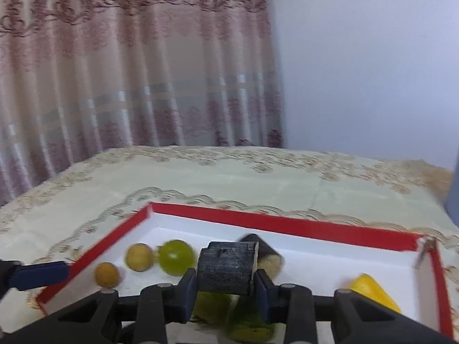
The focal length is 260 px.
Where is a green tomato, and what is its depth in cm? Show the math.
Position in the image: (176, 256)
Edges: (161, 268), (190, 246)
Apparent size = √((190 − 161)² + (268 − 246)²) = 36 px
True size ≈ 3.4 cm
Distance = focal length × true size ÷ apparent size = 260 × 3.4 ÷ 36 = 24.6 cm
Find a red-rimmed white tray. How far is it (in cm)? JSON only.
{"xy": [324, 256], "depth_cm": 23.3}
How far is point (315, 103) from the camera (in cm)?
106.3
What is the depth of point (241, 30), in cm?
97.8
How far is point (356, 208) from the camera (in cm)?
30.6
